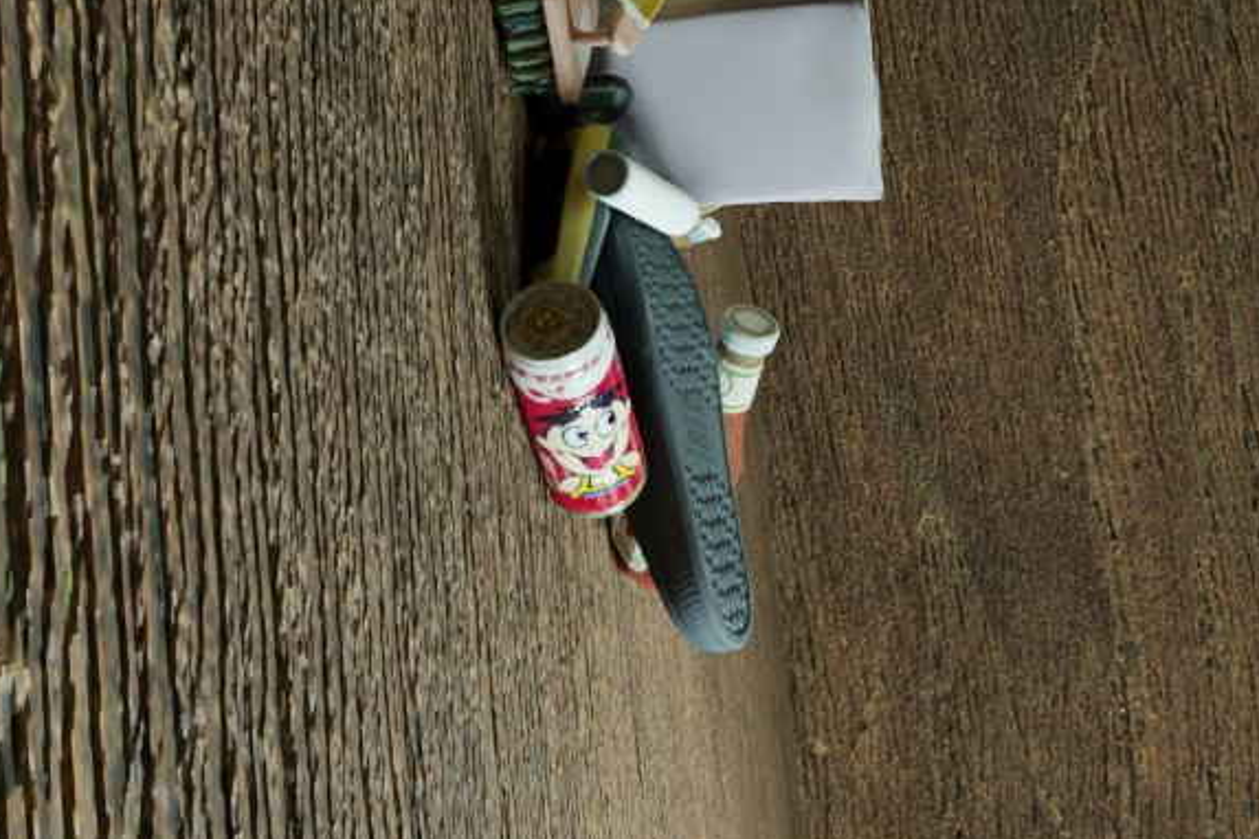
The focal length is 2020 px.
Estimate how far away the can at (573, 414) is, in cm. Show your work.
Opposite edges: (542, 281), (604, 517)
Real span across the line of sight ~ 12.0 cm
Apparent span = sqrt((604 - 542)**2 + (517 - 281)**2) = 244 px
Depth = focal length * real span / apparent span = 2020 * 12.0 / 244 = 99.3 cm
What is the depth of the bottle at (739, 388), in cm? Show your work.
Opposite edges: (771, 313), (637, 586)
Real span across the line of sight ~ 18.4 cm
Apparent span = sqrt((771 - 637)**2 + (586 - 313)**2) = 304 px
Depth = focal length * real span / apparent span = 2020 * 18.4 / 304 = 122.3 cm
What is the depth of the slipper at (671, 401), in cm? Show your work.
Opposite edges: (640, 223), (705, 651)
Real span across the line of sight ~ 23.9 cm
Apparent span = sqrt((705 - 640)**2 + (651 - 223)**2) = 433 px
Depth = focal length * real span / apparent span = 2020 * 23.9 / 433 = 111.5 cm
